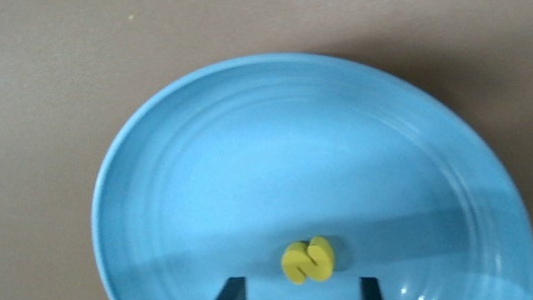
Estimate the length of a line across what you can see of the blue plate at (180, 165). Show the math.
True size: about 18.6 cm
Opposite edges: (91, 220), (528, 220)
Size in the image = 528 - 91 = 437 px
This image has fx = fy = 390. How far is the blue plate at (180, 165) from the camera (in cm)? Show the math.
Distance from the camera = focal length * true size / size in the image = 390 * 18.6 / 437 = 16.6 cm
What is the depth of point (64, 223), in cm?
21.4
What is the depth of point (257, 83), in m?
0.16
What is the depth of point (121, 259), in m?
0.19
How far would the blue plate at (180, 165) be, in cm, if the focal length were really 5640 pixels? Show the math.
Distance from the camera = focal length * true size / size in the image = 5640 * 18.6 / 437 = 240.1 cm
